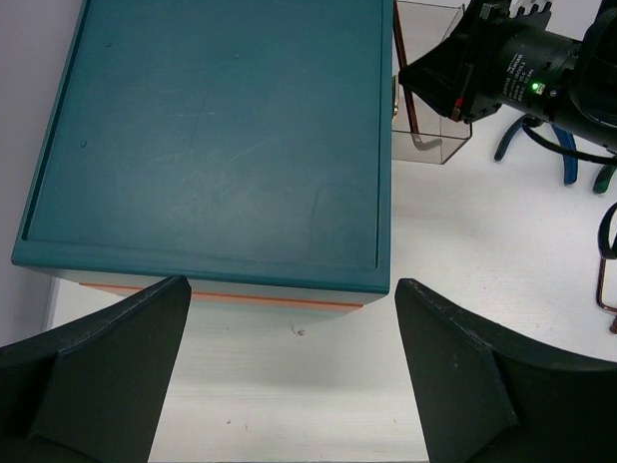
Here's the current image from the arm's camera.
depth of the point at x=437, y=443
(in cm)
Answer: 10.6 cm.
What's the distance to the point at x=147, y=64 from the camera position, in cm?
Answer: That's 26.6 cm.
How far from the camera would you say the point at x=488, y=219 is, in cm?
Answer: Close to 50.0 cm.
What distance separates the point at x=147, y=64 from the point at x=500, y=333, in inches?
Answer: About 10.7 in apart.
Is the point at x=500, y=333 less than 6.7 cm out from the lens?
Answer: No.
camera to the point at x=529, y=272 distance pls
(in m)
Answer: I'd estimate 0.482 m.
